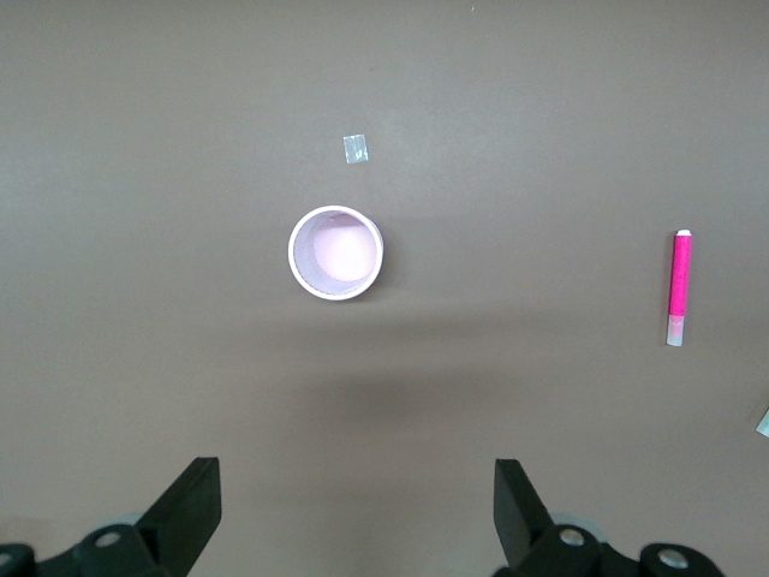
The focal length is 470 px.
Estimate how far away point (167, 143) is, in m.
0.512
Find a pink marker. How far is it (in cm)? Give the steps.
Position in the image: (681, 249)
Edges: (674, 345), (684, 229)
Apparent size = √((684 − 674)² + (345 − 229)²) = 116 px
Actual size ≈ 13.3 cm
Distance from the camera = focal length × actual size / apparent size = 470 × 13.3 / 116 = 53.9 cm
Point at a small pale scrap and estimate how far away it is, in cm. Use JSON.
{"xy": [356, 150], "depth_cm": 50.9}
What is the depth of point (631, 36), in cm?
48.0
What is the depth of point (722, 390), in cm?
54.1
